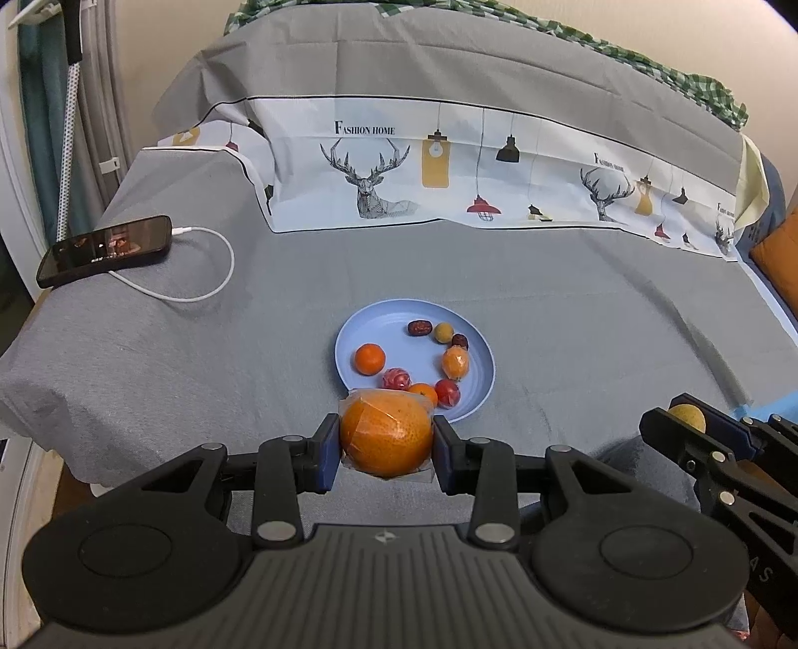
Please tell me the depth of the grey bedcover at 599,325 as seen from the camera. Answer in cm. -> 55.9 centimetres.
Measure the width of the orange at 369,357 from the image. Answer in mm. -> 38 millimetres.
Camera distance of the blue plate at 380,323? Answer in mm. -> 498 millimetres.
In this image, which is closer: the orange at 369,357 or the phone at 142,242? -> The phone.
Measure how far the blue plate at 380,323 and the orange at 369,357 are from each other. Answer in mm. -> 77 millimetres.
